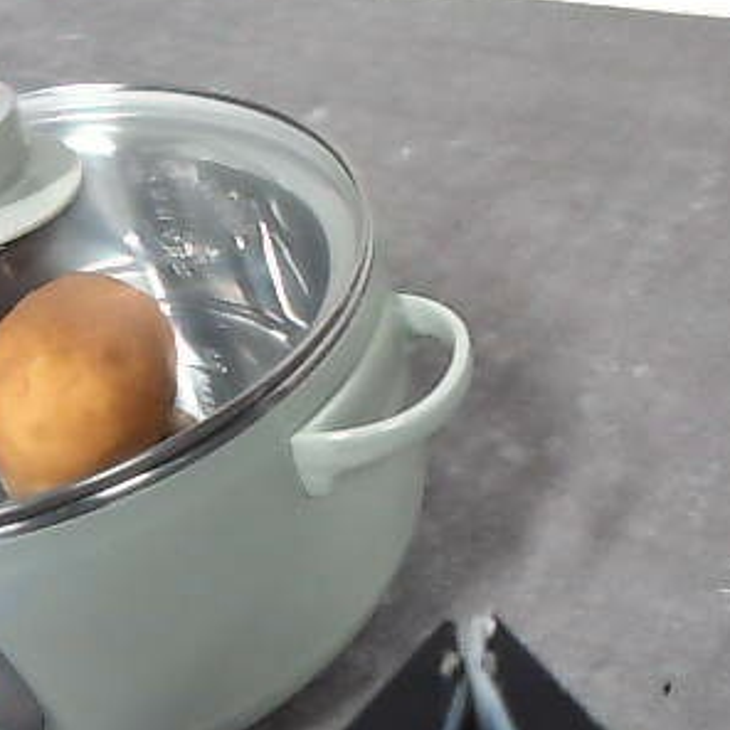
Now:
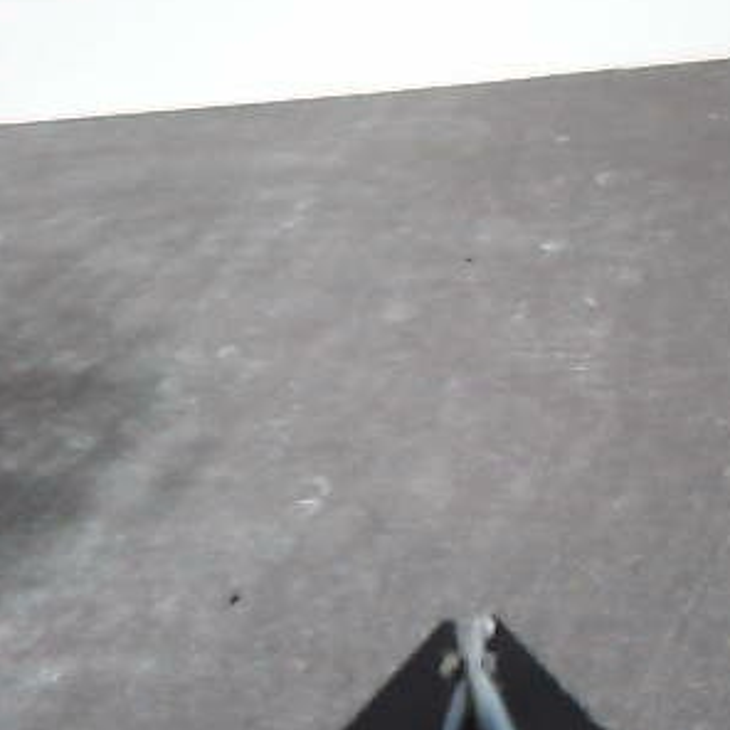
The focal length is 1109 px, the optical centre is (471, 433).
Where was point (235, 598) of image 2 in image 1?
[667, 687]
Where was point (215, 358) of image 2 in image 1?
[631, 378]
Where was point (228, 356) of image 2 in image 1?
[643, 377]
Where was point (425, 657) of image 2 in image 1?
on the gripper
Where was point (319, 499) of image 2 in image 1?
out of view
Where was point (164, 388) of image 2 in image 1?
[584, 405]
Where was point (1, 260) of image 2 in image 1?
[413, 187]
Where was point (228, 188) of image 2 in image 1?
[629, 137]
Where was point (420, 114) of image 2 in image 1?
out of view
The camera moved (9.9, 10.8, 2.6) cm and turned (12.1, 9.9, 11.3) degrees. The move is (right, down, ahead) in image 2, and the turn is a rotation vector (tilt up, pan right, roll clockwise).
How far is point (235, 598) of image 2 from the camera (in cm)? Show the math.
Match in image 1: (667, 687)
Lens distortion: small
Without the rotation = (667, 687) rotated by (-12.1, -9.9, -11.3) degrees = (553, 913)
Parallax in x = 553 - 235 = 318 px
Pixels from centre = 553 - 471 = 82 px
Depth = (focal length × move right - pixels from centre × move ahead) / parallax = (1109 × 9.9 - 82 × 2.6) / 318 = (10979.1 - 213.2) / 318 = 10765.9 / 318 = 33.9 cm
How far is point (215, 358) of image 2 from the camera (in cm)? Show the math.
Match in image 1: (631, 378)
Lens distortion: small
Without the rotation = (631, 378) rotated by (-12.1, -9.9, -11.3) degrees = (449, 601)
Parallax in y = 601 - 358 = 243 px
Pixels from centre = 601 - 433 = 168 px
Depth = (focal length × move down - pixels from centre × move ahead) / parallax = (1109 × 10.8 - 168 × 2.6) / 243 = (11977.2 - 436.8) / 243 = 11540.4 / 243 = 47.5 cm
